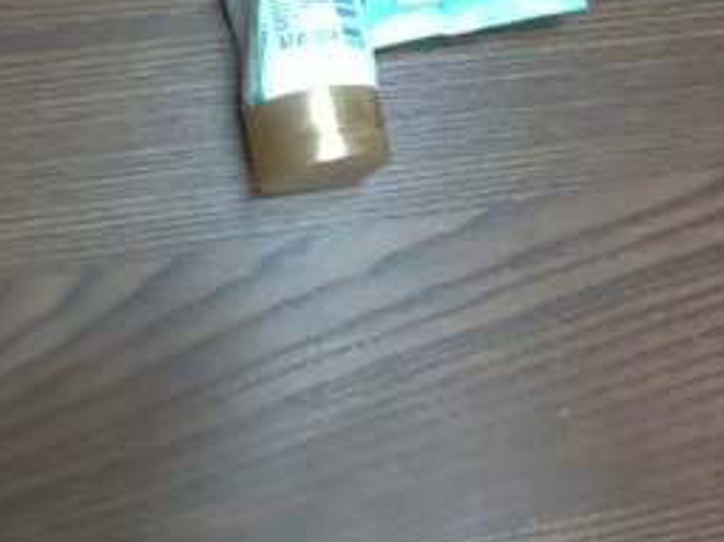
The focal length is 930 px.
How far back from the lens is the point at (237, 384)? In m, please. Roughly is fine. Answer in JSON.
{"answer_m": 0.34}
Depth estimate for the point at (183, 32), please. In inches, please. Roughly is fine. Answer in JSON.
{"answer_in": 13}
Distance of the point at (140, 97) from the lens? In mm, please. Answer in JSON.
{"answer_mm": 338}
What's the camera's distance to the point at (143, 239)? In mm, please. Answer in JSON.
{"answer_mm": 337}
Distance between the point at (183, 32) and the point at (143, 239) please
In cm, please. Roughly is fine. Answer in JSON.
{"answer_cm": 8}
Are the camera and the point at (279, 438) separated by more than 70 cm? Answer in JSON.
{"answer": false}
